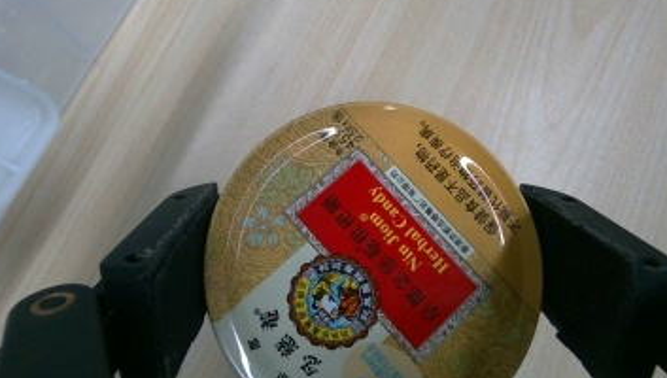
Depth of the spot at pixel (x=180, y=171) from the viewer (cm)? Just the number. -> 14.0
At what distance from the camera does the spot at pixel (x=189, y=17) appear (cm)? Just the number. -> 15.2
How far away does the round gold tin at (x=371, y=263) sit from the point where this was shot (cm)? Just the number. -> 7.9
